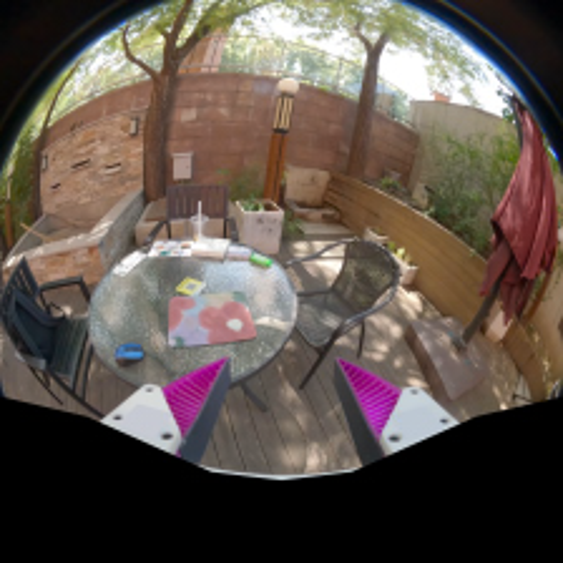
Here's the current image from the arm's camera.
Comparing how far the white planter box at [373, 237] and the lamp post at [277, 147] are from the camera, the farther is the white planter box.
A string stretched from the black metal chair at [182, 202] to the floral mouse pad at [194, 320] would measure 46.8 inches.
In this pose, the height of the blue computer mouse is 1.0 inches.
